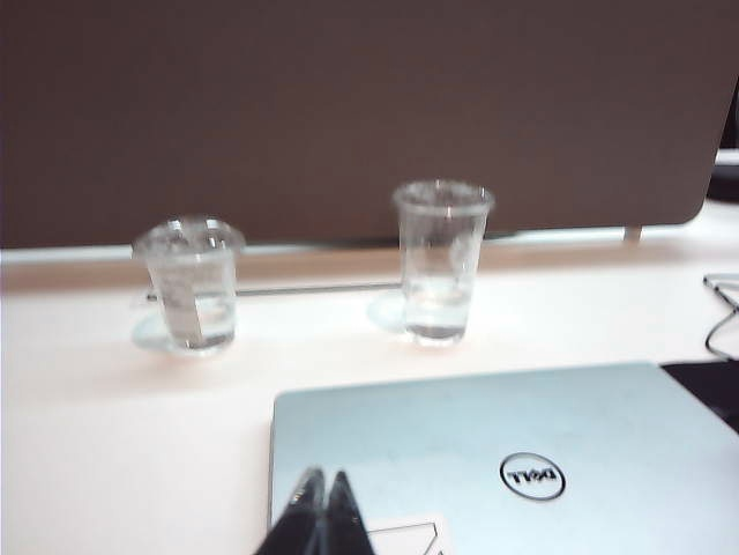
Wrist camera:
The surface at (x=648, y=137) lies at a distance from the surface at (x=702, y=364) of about 15.4 inches.
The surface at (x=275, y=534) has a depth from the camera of 3.1 inches.
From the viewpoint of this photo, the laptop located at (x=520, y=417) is 15.2 inches away.
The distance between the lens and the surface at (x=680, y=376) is 18.2 inches.
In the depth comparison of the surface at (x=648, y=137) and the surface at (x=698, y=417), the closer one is the surface at (x=698, y=417).
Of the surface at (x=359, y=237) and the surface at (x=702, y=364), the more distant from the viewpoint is the surface at (x=359, y=237).
